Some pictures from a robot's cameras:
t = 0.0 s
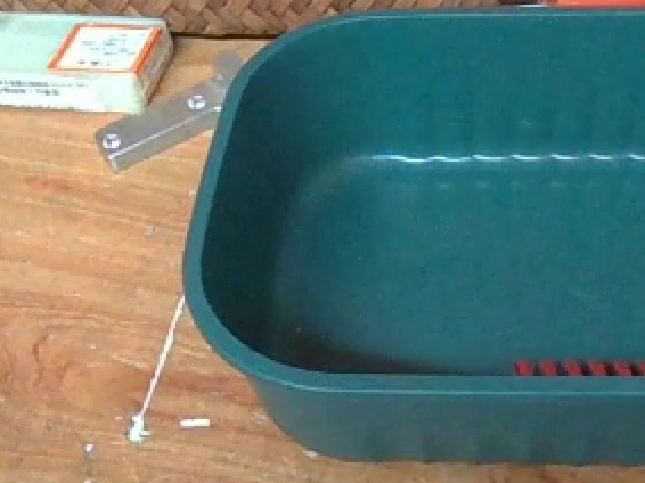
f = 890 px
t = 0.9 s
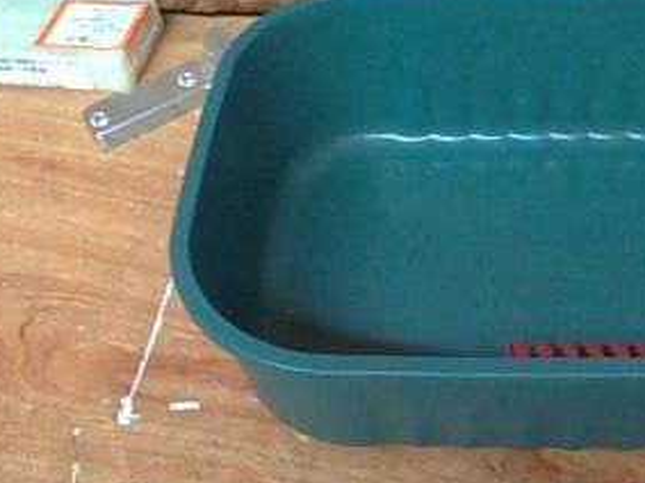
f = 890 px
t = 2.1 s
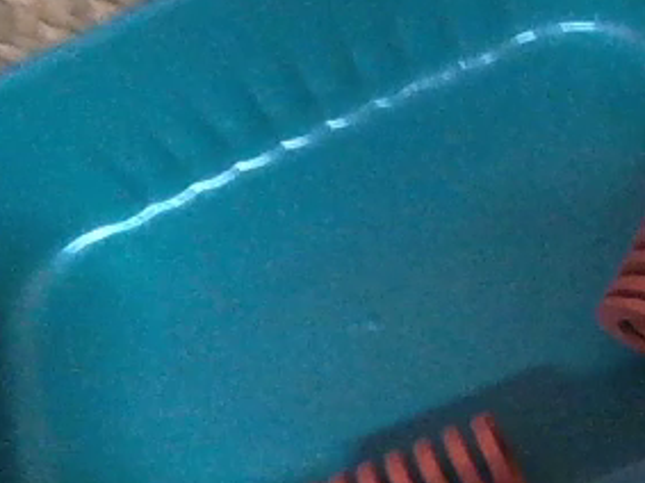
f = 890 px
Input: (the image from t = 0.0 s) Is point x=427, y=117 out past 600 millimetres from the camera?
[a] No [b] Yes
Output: [a] No
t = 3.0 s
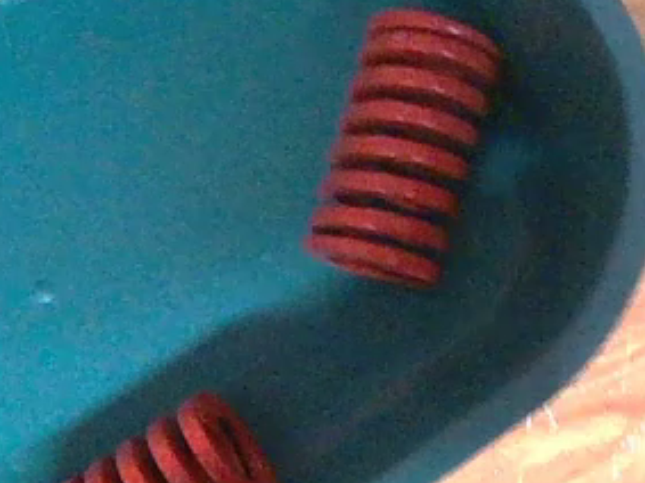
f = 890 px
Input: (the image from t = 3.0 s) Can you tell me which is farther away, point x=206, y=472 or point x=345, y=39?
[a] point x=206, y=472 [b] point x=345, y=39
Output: [b] point x=345, y=39
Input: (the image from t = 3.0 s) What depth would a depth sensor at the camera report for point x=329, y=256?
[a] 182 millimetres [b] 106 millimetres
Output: [a] 182 millimetres
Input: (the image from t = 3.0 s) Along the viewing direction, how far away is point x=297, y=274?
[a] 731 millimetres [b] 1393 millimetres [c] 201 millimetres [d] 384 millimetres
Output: [c] 201 millimetres
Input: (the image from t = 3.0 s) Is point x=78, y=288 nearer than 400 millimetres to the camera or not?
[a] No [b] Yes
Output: [b] Yes
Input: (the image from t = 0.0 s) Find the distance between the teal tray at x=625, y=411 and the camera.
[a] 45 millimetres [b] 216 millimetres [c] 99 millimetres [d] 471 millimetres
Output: [b] 216 millimetres
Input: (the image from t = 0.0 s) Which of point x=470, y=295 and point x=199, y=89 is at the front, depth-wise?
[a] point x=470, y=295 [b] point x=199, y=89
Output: [a] point x=470, y=295
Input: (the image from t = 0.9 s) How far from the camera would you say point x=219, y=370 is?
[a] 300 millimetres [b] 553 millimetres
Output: [a] 300 millimetres
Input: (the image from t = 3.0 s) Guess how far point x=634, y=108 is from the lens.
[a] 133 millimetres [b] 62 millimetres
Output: [a] 133 millimetres
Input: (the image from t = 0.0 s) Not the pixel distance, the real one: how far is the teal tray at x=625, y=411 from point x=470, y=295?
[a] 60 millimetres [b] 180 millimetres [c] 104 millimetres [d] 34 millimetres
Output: [c] 104 millimetres
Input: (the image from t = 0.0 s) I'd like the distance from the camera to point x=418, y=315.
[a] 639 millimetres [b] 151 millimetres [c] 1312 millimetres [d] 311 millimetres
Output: [d] 311 millimetres
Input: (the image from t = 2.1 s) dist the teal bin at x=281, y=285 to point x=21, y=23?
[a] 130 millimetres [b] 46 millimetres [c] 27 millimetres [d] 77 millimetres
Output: [a] 130 millimetres
